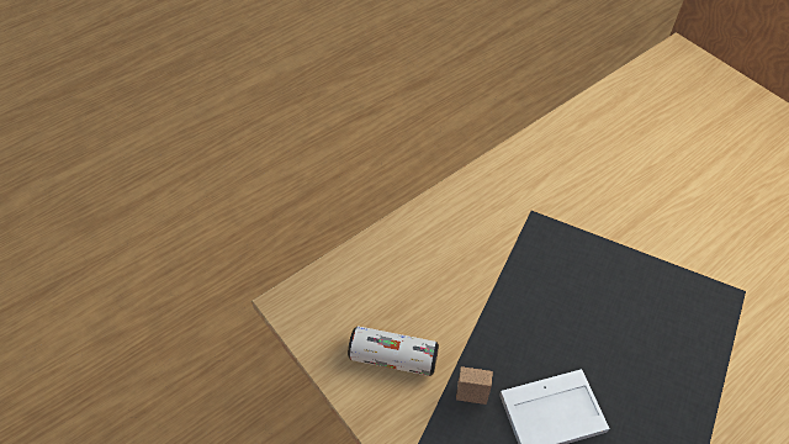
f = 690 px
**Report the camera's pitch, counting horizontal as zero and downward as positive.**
54 degrees

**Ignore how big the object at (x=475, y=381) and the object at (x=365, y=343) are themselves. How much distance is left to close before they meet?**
3.9 cm

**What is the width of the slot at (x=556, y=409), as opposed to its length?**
4.8 cm

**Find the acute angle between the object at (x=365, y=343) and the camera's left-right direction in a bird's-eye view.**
12 degrees

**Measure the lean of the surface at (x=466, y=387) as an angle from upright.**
2 degrees

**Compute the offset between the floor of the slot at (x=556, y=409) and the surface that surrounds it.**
0.6 cm

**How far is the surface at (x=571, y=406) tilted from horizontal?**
0 degrees

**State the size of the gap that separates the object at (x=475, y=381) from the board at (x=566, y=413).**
1.9 cm

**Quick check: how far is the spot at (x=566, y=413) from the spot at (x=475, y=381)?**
15.3 cm

